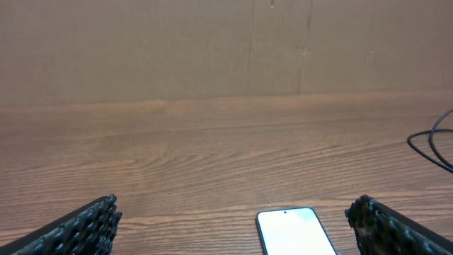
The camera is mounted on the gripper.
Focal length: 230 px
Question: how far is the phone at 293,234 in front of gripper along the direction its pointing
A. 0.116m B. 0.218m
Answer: A.

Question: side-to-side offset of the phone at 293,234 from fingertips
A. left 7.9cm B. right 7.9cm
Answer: B.

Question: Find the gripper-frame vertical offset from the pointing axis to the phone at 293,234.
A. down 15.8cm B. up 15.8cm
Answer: A.

